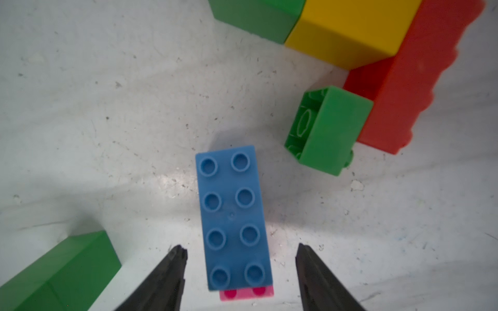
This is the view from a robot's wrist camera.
Question: Tell me the sideways offset of the green cube at 332,111 relative to the end effector. (in centimeters)
Answer: right by 3.6cm

Question: Is the blue brick less than 5cm away from the gripper tips or not? Reply YES or NO.
Answer: YES

Question: What is the forward (approach-axis) distance from the jaw tips to the green cube at 332,111? (in centimeters)
Answer: 0.8cm

